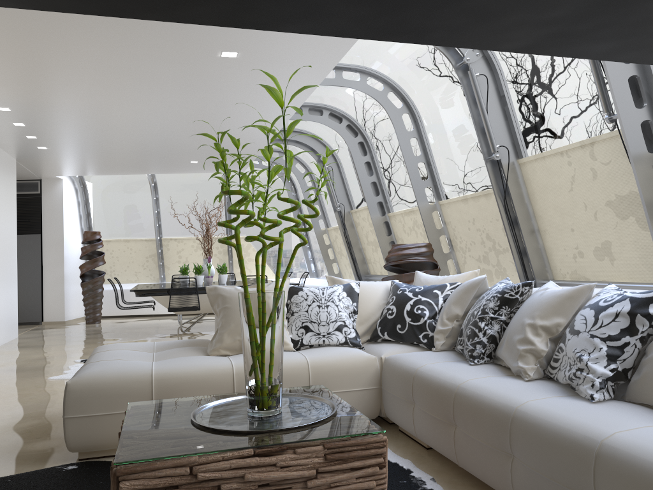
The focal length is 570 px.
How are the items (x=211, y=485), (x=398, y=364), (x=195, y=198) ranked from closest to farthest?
(x=211, y=485) < (x=398, y=364) < (x=195, y=198)

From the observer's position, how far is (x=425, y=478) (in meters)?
2.71

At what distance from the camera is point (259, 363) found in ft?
7.72

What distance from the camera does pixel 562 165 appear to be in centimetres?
452

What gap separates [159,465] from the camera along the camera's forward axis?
6.17 feet

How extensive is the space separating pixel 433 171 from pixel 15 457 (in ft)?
16.2

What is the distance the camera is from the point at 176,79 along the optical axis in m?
5.56

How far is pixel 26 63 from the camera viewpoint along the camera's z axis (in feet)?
16.4

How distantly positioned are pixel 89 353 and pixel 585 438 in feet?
21.5

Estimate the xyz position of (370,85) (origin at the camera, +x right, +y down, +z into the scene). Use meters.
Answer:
(0.53, -1.91, 6.76)

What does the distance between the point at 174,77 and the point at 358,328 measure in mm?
3157

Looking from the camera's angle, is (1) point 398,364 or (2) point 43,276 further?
(2) point 43,276

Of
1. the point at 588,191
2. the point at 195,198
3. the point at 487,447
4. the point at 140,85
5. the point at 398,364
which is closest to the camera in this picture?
the point at 487,447

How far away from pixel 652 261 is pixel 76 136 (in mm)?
7094

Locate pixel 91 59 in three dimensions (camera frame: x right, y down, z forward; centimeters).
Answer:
(-206, -163, 497)

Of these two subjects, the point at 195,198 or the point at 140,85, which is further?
the point at 195,198

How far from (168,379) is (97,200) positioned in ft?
33.3

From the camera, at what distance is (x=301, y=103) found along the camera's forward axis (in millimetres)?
6492

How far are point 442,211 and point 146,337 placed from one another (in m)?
4.98

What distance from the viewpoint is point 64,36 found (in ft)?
14.6

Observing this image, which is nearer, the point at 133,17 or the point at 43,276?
the point at 133,17

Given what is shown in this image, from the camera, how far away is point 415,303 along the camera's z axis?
3.86 meters

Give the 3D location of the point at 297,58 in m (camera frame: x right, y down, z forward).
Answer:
(-0.26, -1.68, 5.08)
